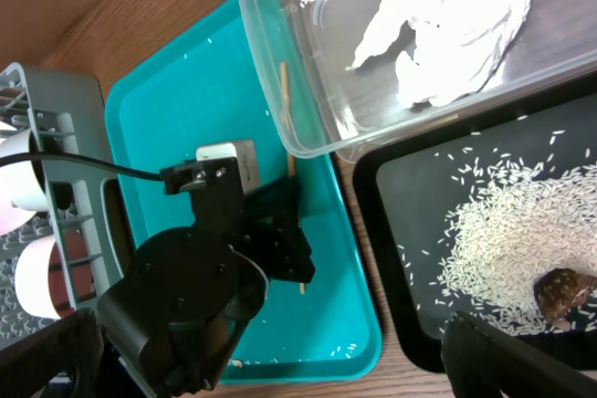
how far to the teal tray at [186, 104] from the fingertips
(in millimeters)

395

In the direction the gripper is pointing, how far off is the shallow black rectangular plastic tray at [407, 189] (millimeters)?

224

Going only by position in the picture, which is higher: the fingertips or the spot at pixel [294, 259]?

the spot at pixel [294, 259]

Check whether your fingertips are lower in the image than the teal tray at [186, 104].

yes

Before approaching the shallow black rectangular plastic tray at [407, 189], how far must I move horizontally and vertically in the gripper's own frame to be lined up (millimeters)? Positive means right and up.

121, -56

